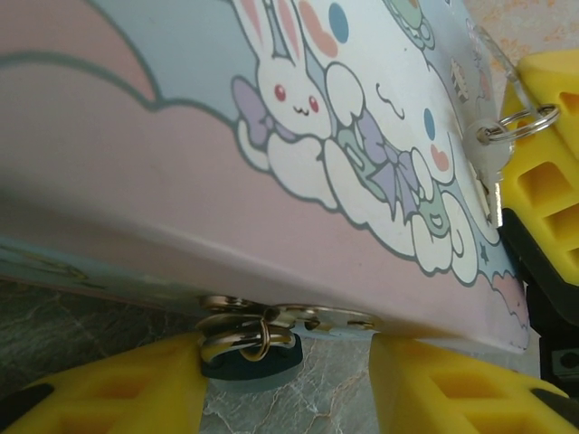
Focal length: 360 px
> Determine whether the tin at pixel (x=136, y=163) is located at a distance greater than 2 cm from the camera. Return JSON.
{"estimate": true}
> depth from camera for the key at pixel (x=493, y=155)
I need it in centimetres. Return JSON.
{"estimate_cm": 9.3}
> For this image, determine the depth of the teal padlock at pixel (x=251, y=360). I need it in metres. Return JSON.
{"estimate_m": 0.075}
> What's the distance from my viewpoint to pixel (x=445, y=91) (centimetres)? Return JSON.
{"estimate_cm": 9.8}
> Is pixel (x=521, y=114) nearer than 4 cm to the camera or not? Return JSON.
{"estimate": false}
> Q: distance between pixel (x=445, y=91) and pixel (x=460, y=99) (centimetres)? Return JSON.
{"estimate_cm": 1.1}
